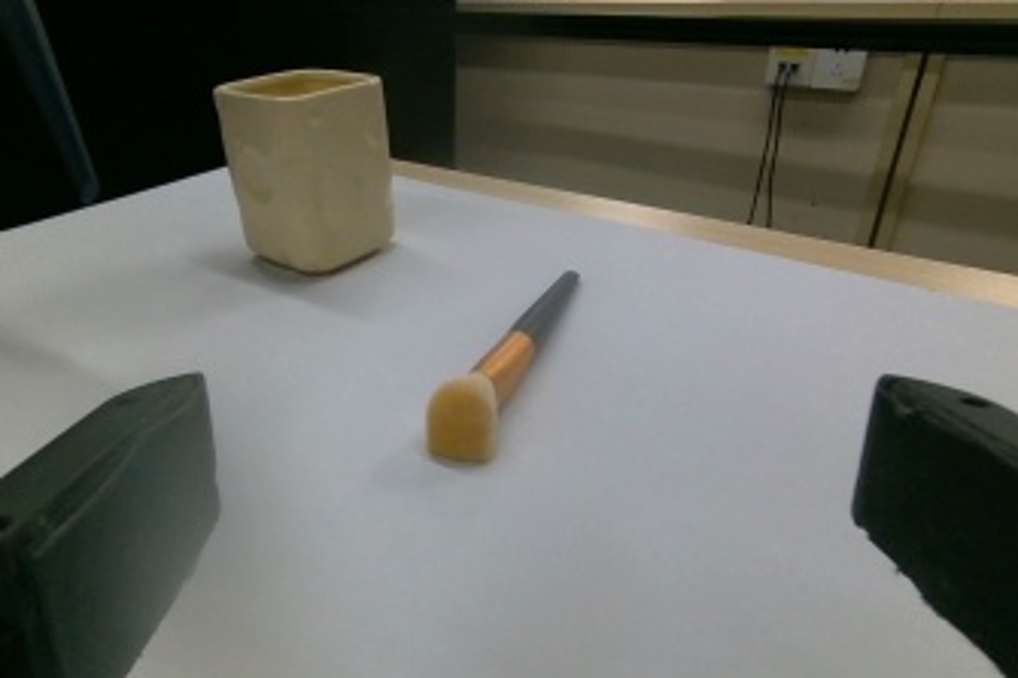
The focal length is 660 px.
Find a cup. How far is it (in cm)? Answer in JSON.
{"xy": [302, 117], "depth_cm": 36.0}
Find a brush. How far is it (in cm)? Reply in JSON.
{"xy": [463, 415], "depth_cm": 25.3}
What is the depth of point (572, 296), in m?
0.377
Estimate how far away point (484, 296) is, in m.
0.381
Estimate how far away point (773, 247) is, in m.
0.477
